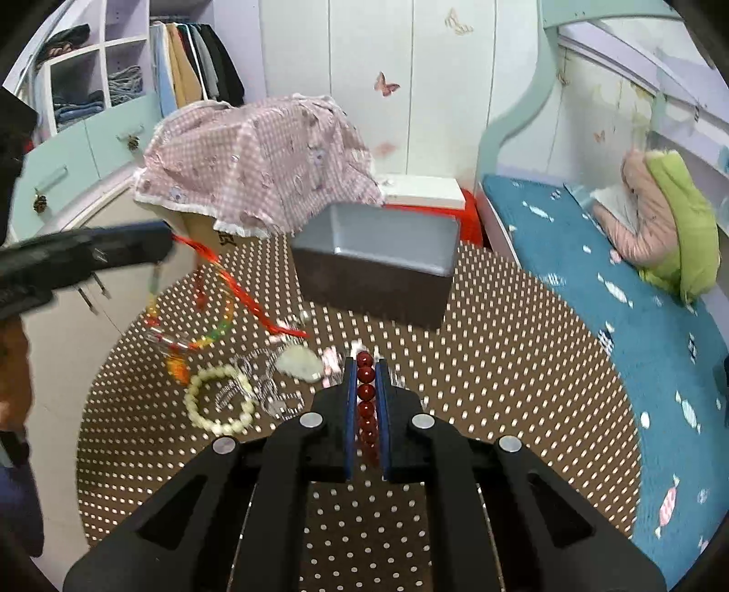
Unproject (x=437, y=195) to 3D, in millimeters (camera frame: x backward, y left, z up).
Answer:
(-1198, -334, 466)

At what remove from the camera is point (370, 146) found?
1328 millimetres

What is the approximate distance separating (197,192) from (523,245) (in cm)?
115.4

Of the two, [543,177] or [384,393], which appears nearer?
[384,393]

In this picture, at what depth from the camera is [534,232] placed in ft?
2.958

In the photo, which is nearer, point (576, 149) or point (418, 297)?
point (418, 297)

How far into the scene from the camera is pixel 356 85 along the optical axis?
1.099 metres

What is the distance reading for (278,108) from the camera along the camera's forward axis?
0.753 m

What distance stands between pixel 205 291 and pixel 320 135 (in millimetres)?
907

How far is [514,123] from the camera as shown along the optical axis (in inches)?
41.97

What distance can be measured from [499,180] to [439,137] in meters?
0.375

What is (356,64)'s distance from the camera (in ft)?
3.339

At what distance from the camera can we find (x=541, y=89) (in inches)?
35.11

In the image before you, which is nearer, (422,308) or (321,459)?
(321,459)

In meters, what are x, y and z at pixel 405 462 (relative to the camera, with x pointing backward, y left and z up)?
(-0.067, -0.011, -0.045)

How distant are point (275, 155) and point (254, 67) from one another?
0.786 m

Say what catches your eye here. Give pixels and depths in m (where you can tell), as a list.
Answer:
- open grey tin box (373, 291): 0.244 m
- pale green pendant (298, 364): 0.223 m
- teal bed (615, 273)
- dark red bead bracelet (365, 393)
- red cord necklace (214, 260)
- brown dotted cloth (501, 364): 0.221 m

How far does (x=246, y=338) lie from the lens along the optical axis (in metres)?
0.255
